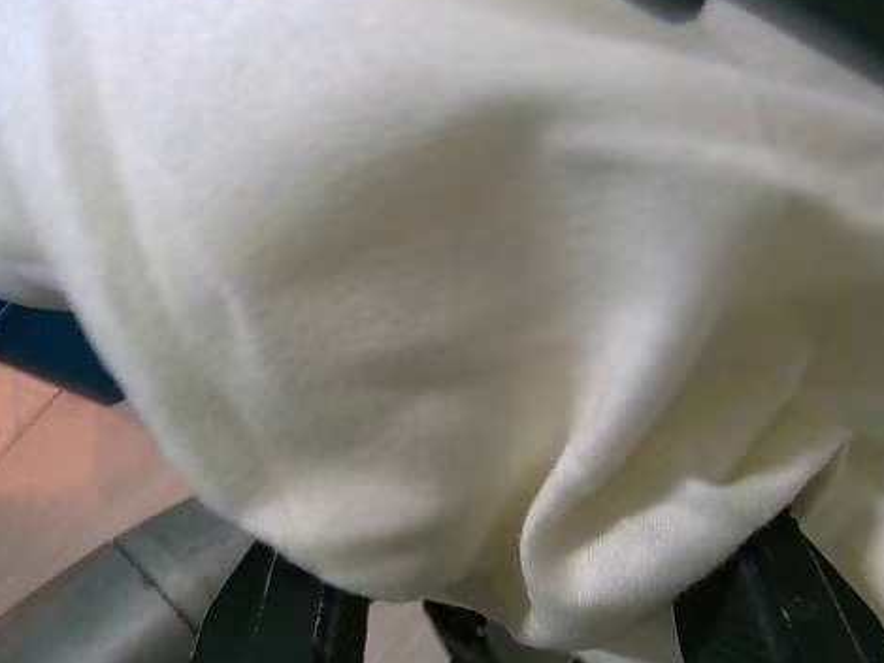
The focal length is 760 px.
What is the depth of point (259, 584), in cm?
6.7
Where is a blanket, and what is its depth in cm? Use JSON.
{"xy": [464, 291], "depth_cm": 6.1}
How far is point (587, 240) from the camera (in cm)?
6.2
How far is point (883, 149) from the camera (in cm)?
6.4
